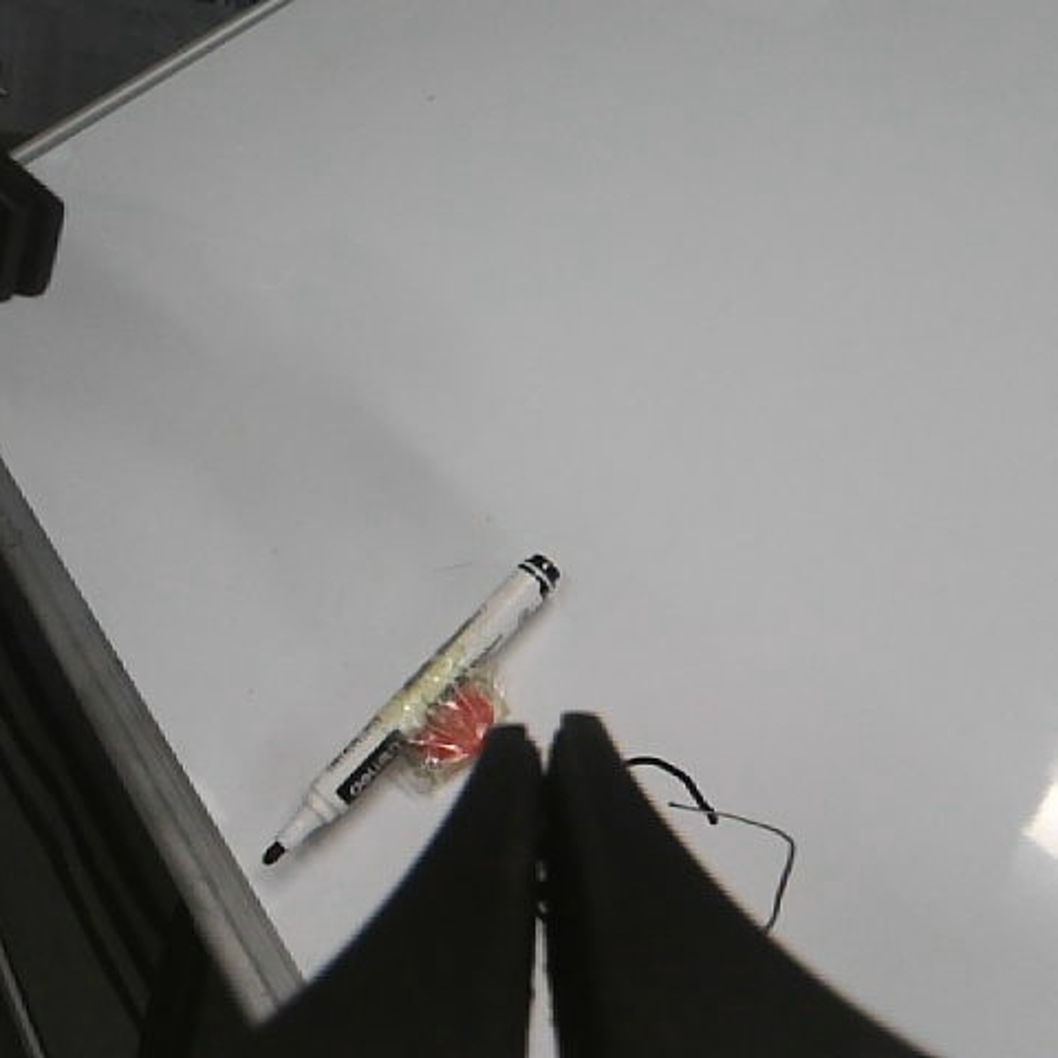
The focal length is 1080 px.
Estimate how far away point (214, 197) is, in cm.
59.8
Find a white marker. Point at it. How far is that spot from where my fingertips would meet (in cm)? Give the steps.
Where the fingertips would meet: pixel (557, 799), depth ≈ 11.7 cm
White marker: pixel (402, 717), depth ≈ 37.4 cm
Forward = object depth − fingertip depth = 37.4 − 11.7 = 25.7 cm
Right of the fingertips ≈ -5.2 cm
Down from the fingertips ≈ 4.1 cm
Straight-line distance = √(forward² + right² + down²) = √(25.7² + (-5.2)² + 4.1²) = 26.5 cm
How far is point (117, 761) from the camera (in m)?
0.405
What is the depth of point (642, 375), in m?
0.459
